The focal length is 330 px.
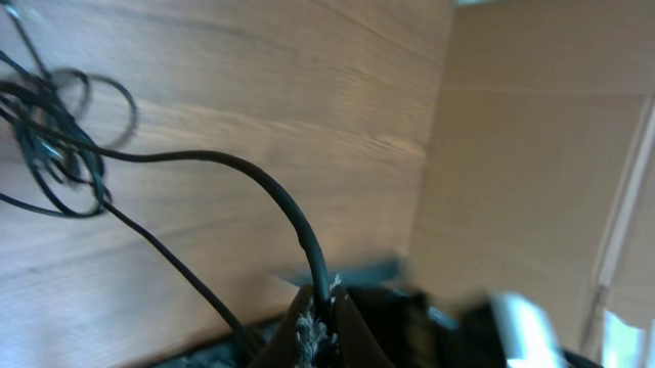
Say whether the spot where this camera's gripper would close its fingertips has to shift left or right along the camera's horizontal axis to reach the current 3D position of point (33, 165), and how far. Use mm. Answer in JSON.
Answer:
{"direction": "left", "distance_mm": 305}

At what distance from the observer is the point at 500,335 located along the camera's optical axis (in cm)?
17.0

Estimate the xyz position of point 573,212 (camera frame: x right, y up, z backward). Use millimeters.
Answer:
(523, -58, -704)

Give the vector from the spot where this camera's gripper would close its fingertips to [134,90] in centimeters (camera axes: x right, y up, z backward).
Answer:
(-22.9, 14.6, -29.6)

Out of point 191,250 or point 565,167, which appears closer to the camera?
point 191,250

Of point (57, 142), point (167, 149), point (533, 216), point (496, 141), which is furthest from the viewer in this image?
point (496, 141)

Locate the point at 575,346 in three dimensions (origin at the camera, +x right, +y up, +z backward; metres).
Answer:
(0.531, -0.347, -0.707)

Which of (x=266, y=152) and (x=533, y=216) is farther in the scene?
(x=533, y=216)

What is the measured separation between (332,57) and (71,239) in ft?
1.566

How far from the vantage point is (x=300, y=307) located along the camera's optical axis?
77 millimetres

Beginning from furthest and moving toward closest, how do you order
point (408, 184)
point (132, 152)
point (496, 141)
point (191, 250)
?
point (408, 184) → point (496, 141) → point (191, 250) → point (132, 152)

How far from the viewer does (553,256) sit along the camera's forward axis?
28.86 inches

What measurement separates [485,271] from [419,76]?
1.708ft

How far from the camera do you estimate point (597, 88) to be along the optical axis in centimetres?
67.3

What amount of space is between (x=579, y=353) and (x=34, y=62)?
1021 millimetres

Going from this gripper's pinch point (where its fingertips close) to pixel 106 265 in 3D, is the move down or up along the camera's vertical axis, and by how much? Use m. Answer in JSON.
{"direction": "down", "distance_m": 0.067}

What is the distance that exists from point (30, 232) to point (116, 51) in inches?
8.52

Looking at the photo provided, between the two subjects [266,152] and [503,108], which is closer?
[266,152]

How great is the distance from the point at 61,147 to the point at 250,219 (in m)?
0.271

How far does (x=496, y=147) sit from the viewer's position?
2.667 ft

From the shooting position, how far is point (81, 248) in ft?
1.271

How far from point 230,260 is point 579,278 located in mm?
715

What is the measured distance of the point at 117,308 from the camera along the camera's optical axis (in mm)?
431

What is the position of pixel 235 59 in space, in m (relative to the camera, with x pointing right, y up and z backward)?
(-0.133, 0.179, -0.473)

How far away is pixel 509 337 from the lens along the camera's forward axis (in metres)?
0.165

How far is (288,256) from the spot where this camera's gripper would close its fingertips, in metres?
0.553

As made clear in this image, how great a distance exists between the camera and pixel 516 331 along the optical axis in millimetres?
163
